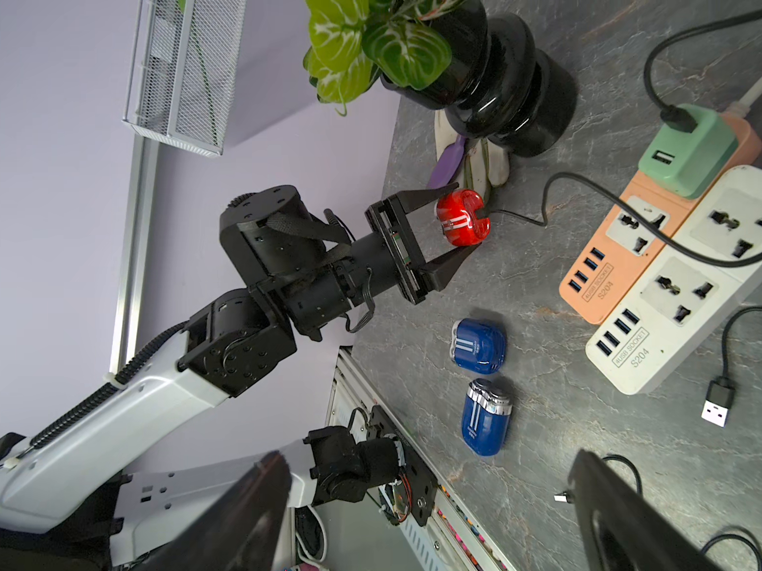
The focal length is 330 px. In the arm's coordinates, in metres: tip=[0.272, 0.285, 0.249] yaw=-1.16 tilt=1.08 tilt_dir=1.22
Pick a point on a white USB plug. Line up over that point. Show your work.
White USB plug: at (717, 407)
Where the gripper would land: (699, 404)
Gap right in the picture ≈ 0.011 m
Gap up in the picture ≈ 0.000 m
Picture right, in the arm's axes = (cos(yaw), sin(yaw)) = (cos(-1.16), sin(-1.16)) = (0.399, -0.917)
Picture up, in the arm's axes = (-sin(yaw), cos(yaw)) = (0.917, 0.399)
Move = gap right · picture right + gap up · picture up = 0.011 · (0.399, -0.917) + 0.000 · (0.917, 0.399) = (0.004, -0.010) m
New position = tip + move = (0.272, 0.285) + (0.004, -0.010) = (0.276, 0.275) m
Length of the move = √(0.004² + (-0.010)²) = 0.011 m
Lined up before moving (within 0.02 m)? 0.011 < 0.02, so yes
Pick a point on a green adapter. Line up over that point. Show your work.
Green adapter: at (687, 152)
Where the gripper would land: (699, 404)
Gap right in the picture ≈ 0.031 m, ignoring height (the point only appears left of the landing spot because of the viewpoint)
Gap up in the picture ≈ 0.141 m
Picture right, in the arm's axes = (cos(yaw), sin(yaw)) = (cos(-1.16), sin(-1.16)) = (0.399, -0.917)
Picture up, in the arm's axes = (-sin(yaw), cos(yaw)) = (0.917, 0.399)
Move = gap right · picture right + gap up · picture up = 0.031 · (0.399, -0.917) + 0.141 · (0.917, 0.399) = (0.142, 0.028) m
New position = tip + move = (0.272, 0.285) + (0.142, 0.028) = (0.414, 0.313) m
Length of the move = √(0.142² + 0.028²) = 0.145 m
Lined up before moving (within 0.02 m)? 0.145 ≥ 0.02, so no
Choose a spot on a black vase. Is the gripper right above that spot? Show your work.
Black vase: at (504, 86)
Where the gripper would land: (699, 404)
Gap right in the picture ≈ -0.083 m
Gap up in the picture ≈ 0.249 m
Picture right, in the arm's axes = (cos(yaw), sin(yaw)) = (cos(-1.16), sin(-1.16)) = (0.399, -0.917)
Picture up, in the arm's axes = (-sin(yaw), cos(yaw)) = (0.917, 0.399)
Move = gap right · picture right + gap up · picture up = -0.083 · (0.399, -0.917) + 0.249 · (0.917, 0.399) = (0.195, 0.175) m
New position = tip + move = (0.272, 0.285) + (0.195, 0.175) = (0.467, 0.460) m
Length of the move = √(0.195² + 0.175²) = 0.262 m
Lined up (within 0.02 m)? 0.262 ≥ 0.02, so no
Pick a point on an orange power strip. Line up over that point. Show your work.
Orange power strip: at (616, 245)
Where the gripper would land: (699, 404)
Gap right in the picture ≈ -0.031 m
Gap up in the picture ≈ 0.112 m
Picture right, in the arm's axes = (cos(yaw), sin(yaw)) = (cos(-1.16), sin(-1.16)) = (0.399, -0.917)
Picture up, in the arm's axes = (-sin(yaw), cos(yaw)) = (0.917, 0.399)
Move = gap right · picture right + gap up · picture up = -0.031 · (0.399, -0.917) + 0.112 · (0.917, 0.399) = (0.090, 0.073) m
New position = tip + move = (0.272, 0.285) + (0.090, 0.073) = (0.362, 0.358) m
Length of the move = √(0.090² + 0.073²) = 0.116 m
Lined up before moving (within 0.02 m)? 0.116 ≥ 0.02, so no
